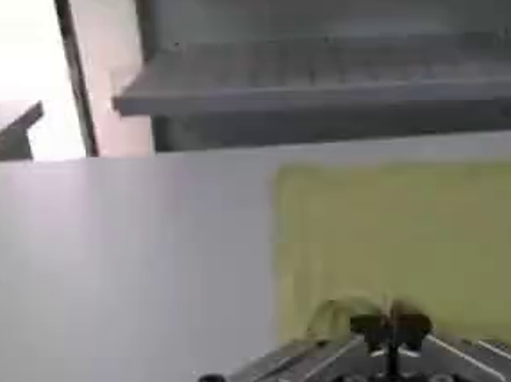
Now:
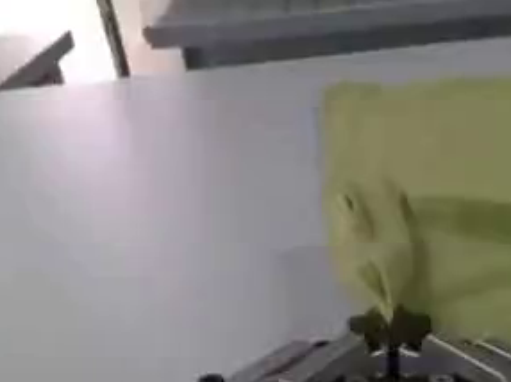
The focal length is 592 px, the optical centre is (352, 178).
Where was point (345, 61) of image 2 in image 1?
[297, 152]
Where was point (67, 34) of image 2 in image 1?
[37, 104]
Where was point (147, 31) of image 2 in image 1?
[115, 100]
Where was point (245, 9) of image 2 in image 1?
[213, 83]
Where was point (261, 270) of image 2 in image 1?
[199, 363]
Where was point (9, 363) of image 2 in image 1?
out of view
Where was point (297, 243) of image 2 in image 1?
[233, 338]
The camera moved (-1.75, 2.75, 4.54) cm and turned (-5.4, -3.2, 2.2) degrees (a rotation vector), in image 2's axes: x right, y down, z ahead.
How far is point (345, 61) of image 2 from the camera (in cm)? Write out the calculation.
In image 1: (297, 152)
Lens distortion: small
Without the rotation = (297, 152) rotated by (5.4, 3.2, -2.2) degrees = (328, 97)
Disparity in y = 97 - 61 = 36 px
Pixels from centre = 97 - 178 = -81 px
Depth = (focal length * move down - pixels from centre * move ahead) / disparity = (592 * 2.75 - (-81) * 4.54) / 36 = (1628 - (-367.74)) / 36 = 1995.74 / 36 = 55.4 cm
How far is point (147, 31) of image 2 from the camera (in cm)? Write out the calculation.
In image 1: (115, 100)
Lens distortion: small
Without the rotation = (115, 100) rotated by (5.4, 3.2, -2.2) degrees = (145, 53)
Disparity in y = 53 - 31 = 22 px
Pixels from centre = 53 - 178 = -125 px
Depth = (focal length * move down - pixels from centre * move ahead) / disparity = (592 * 2.75 - (-125) * 4.54) / 22 = (1628 - (-567.5)) / 22 = 2195.5 / 22 = 99.8 cm
